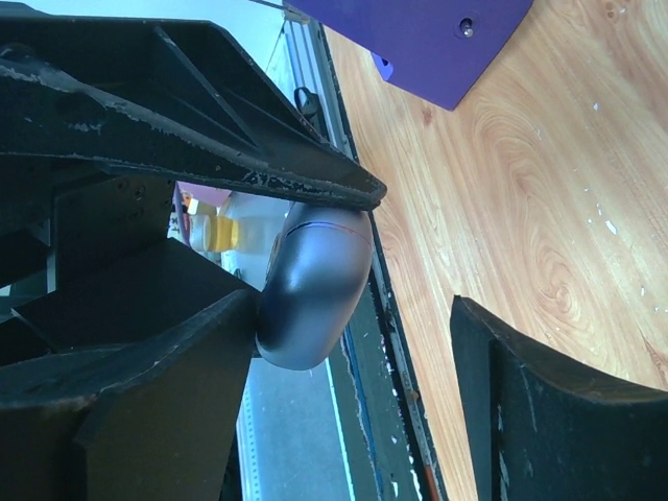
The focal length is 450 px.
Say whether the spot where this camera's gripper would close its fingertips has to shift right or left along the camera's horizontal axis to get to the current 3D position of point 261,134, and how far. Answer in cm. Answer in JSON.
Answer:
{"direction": "left", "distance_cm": 2.7}

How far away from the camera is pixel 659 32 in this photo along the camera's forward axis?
8.38 inches

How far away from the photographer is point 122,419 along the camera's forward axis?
73mm

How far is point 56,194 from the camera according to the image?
0.140 m

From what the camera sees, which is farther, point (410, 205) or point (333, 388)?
point (333, 388)

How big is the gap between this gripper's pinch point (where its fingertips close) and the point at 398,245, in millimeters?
277

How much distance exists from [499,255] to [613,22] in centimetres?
15.4

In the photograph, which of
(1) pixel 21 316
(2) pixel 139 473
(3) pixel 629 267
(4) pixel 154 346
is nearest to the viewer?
(2) pixel 139 473

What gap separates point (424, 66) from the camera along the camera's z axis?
0.317m

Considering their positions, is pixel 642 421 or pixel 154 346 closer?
pixel 642 421

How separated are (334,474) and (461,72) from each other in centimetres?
44.2

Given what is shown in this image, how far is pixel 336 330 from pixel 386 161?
1.090 feet

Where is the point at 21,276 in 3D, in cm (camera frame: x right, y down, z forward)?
(-10.1, 0.8, 15.4)

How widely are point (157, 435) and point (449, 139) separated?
327mm

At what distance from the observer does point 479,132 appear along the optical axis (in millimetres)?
327

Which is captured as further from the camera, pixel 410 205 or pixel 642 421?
pixel 410 205

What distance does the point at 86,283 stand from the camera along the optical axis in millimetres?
164

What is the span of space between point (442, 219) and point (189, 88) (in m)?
0.268

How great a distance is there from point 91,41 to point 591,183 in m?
0.245

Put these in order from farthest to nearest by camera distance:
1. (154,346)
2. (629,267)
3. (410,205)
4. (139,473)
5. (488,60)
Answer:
(410,205) → (488,60) → (629,267) → (154,346) → (139,473)

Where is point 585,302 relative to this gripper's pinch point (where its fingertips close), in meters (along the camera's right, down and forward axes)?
(0.138, 0.013, 0.096)

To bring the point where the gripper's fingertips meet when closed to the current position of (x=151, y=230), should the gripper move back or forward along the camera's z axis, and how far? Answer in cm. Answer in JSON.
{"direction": "forward", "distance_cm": 3.4}

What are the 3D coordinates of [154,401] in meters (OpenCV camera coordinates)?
(-0.032, 0.027, 0.083)

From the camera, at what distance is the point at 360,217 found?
0.433ft

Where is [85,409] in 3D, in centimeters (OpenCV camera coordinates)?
(-3.4, 2.2, 6.4)

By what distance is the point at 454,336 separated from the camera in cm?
13.8

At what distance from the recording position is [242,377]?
13.6 centimetres
